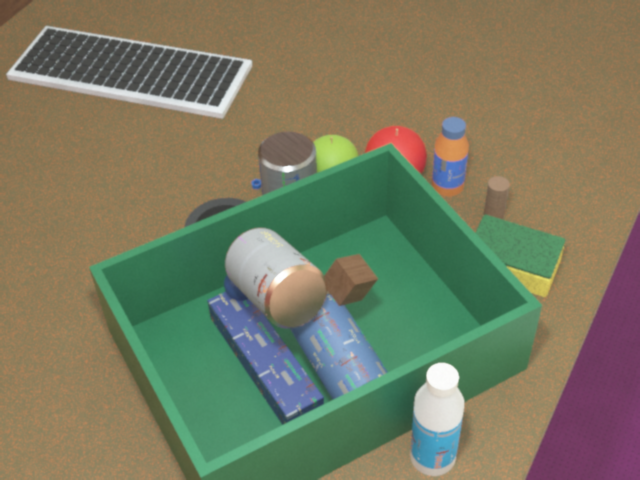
I want the one farther from the camera, the bottle located at <450, 158> or the box located at <265, 358>. Return JSON.
Answer: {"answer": "bottle"}
What's the range from the camera to the cylinder located at <496, 197>? Give it in meters. Return JSON.
Answer: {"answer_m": 1.22}
Report the depth value at the sponge located at <524, 251>. Give it in meters. Return JSON.
Answer: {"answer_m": 1.17}
